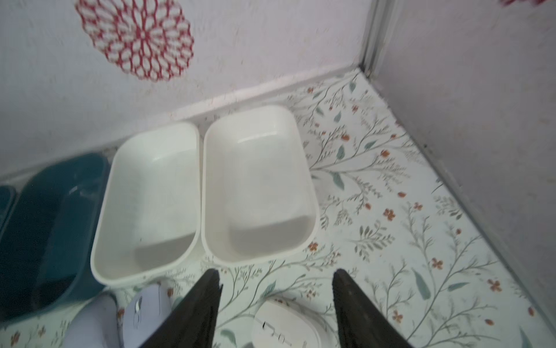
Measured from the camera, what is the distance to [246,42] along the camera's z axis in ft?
1.38

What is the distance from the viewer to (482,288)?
0.25 m

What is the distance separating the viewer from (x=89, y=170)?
420 millimetres

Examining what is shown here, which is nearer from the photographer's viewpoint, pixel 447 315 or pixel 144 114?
pixel 447 315

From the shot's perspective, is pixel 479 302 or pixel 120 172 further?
pixel 120 172

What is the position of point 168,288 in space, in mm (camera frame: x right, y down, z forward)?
(-170, 173, 307)

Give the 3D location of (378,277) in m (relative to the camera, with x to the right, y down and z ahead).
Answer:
(0.144, 0.139, 0.272)

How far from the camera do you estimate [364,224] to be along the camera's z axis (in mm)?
305

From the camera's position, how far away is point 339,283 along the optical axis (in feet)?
0.28

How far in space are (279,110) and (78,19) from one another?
0.37 meters

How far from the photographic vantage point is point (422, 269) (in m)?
0.27

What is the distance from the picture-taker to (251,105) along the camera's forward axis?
1.600 ft

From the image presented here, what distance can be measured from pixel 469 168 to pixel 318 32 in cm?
38.7

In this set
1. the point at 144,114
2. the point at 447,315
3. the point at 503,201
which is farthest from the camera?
the point at 144,114

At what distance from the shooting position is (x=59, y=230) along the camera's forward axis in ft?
1.27

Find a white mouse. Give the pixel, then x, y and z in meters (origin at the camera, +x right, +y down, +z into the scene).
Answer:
[285,325], at (0.013, 0.193, 0.261)

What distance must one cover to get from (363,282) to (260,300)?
148 millimetres

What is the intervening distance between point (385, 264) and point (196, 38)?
19.82 inches
